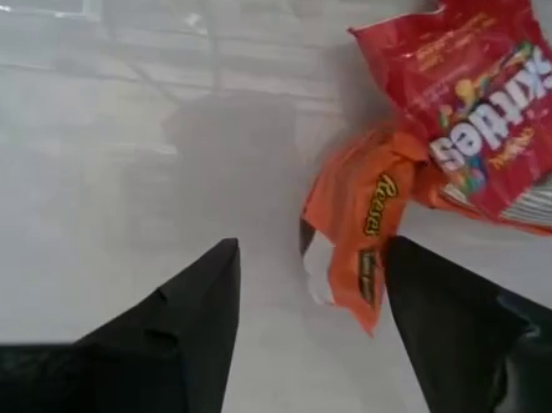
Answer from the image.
Query: Which is closer to the gripper's fingertips, the crumpled red packet at (486,102) or the orange packet at (361,222)?
a: the crumpled red packet b: the orange packet
Result: b
